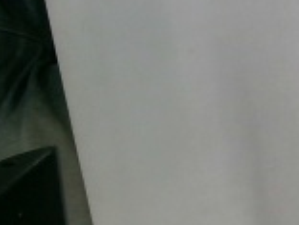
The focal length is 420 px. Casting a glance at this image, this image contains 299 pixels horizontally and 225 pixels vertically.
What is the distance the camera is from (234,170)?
229mm

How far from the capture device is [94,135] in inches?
9.88

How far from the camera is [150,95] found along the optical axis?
24.4 cm

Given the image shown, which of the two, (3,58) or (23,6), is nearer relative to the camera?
(3,58)

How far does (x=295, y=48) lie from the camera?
224 millimetres

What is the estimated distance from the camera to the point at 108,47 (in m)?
0.252

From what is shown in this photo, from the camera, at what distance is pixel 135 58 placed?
0.811ft

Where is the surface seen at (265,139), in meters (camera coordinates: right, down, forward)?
(0.065, 0.015, 0.225)

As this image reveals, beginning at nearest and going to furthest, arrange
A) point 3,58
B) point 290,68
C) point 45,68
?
point 290,68 < point 3,58 < point 45,68

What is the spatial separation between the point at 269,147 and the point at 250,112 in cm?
2.2

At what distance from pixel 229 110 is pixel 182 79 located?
32 millimetres

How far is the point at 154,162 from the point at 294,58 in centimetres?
9.8

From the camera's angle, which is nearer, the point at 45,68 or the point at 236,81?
the point at 236,81

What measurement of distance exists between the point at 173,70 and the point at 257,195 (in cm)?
8.5

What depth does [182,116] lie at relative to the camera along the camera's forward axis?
0.238 meters

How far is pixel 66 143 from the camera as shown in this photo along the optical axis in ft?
1.209

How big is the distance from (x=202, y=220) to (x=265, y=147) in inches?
2.15

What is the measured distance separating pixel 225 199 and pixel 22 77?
0.797ft

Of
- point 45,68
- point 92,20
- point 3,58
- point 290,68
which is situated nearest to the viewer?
point 290,68

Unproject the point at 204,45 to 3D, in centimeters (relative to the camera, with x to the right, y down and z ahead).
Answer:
(3.2, -3.8, 23.7)

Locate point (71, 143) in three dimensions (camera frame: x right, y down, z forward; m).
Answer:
(-0.062, 0.026, 0.366)

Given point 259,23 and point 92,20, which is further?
point 92,20

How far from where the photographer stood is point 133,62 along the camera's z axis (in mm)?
247
